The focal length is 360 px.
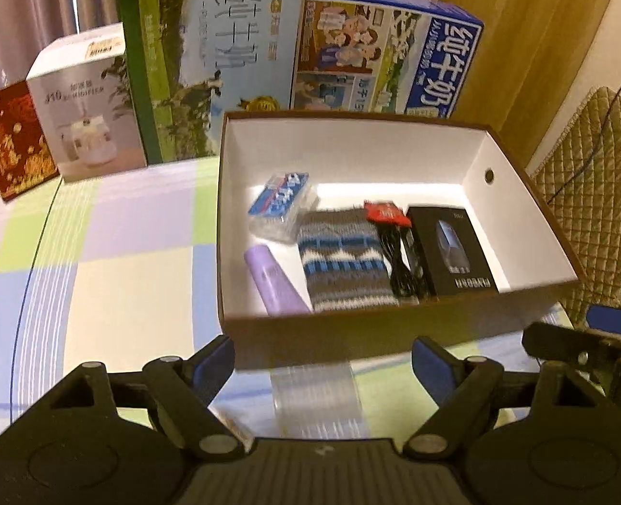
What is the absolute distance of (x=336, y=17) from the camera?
390 millimetres

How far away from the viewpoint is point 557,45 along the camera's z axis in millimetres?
567

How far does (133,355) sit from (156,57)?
1.053 ft

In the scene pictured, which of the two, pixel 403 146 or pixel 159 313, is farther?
pixel 403 146

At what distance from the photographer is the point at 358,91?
1.614 feet

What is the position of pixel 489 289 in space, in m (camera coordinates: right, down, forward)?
(0.189, 0.039, 0.346)

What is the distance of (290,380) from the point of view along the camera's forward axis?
31.8cm

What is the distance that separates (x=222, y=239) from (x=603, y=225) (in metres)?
0.82

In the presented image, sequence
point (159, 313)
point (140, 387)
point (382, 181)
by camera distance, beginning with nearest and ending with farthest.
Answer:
point (140, 387)
point (159, 313)
point (382, 181)

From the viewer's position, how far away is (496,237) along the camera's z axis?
42.9cm

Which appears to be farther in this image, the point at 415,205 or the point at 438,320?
the point at 415,205

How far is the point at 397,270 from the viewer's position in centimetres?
38.2

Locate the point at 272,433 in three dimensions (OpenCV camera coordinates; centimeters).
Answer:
(-3.4, 15.9, 28.8)

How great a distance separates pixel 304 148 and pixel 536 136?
0.77 m

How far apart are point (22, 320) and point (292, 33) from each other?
0.46 metres

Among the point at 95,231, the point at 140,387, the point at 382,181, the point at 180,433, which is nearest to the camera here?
the point at 180,433

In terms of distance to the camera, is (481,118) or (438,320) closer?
(438,320)

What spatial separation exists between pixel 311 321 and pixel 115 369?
212mm

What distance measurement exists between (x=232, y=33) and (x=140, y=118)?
0.16 meters

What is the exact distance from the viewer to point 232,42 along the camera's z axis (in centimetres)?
35.3

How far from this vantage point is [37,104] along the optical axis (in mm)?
315

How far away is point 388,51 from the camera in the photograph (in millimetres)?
440

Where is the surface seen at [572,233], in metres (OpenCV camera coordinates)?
(0.644, -0.048, 0.711)
